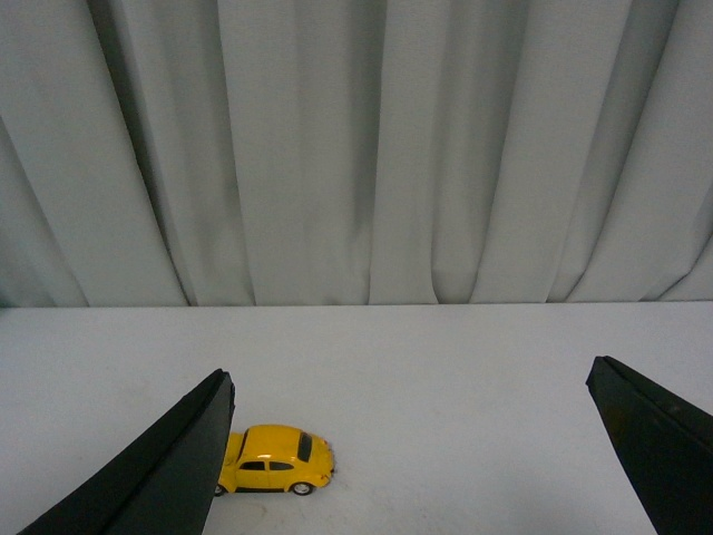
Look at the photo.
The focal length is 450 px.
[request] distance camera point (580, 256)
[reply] 51.2 cm
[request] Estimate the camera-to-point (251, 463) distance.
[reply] 32.7 cm
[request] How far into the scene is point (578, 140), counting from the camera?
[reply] 41.1 cm
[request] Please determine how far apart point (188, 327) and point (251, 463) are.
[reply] 25.4 cm
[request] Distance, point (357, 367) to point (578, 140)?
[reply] 31.0 cm
